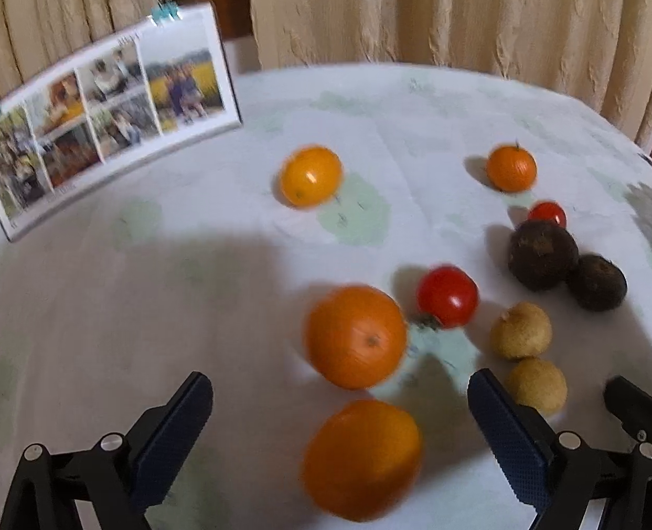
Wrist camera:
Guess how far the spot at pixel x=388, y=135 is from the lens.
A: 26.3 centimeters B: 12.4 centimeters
A
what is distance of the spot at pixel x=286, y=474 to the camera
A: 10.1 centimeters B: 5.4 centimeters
A
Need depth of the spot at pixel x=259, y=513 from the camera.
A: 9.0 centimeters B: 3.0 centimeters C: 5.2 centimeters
A
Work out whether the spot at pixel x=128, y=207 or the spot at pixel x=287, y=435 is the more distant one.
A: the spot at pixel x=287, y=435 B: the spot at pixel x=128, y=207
B
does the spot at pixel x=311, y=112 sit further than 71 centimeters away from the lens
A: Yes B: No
B
